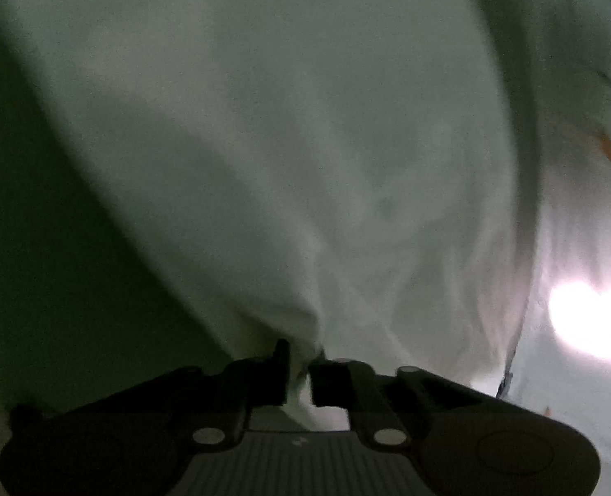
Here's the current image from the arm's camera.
Estimate the extra distance from the camera to the point at (552,259) compared with the point at (277,463). No need to be exact. -> 482 mm
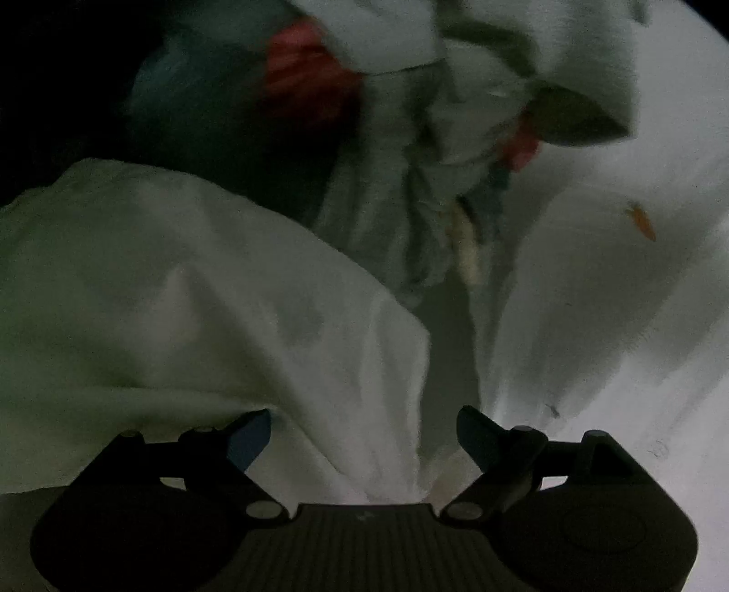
Estimate the extra distance from the camera to the point at (577,387) compared with the point at (575,217). No need to be exact. -> 92 mm
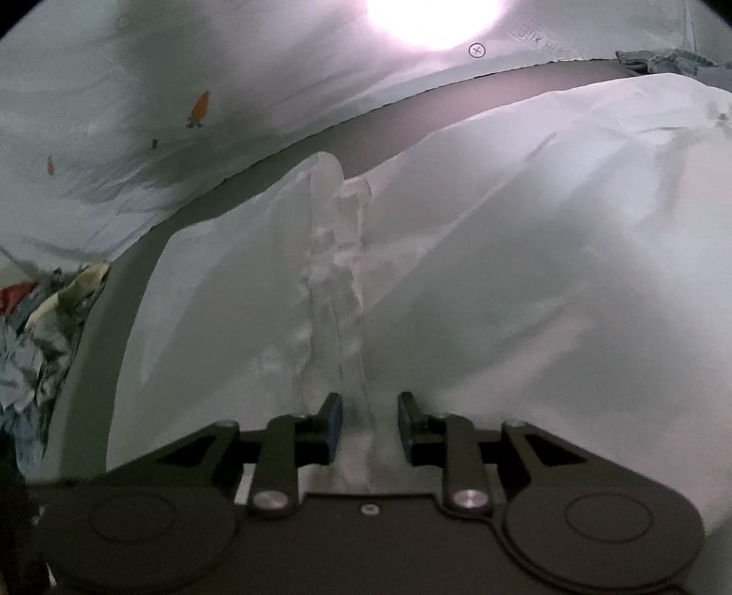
Estimate the extra distance from the camera to the point at (178,188) compared with the point at (461,87). No need to be exact. -> 76 mm
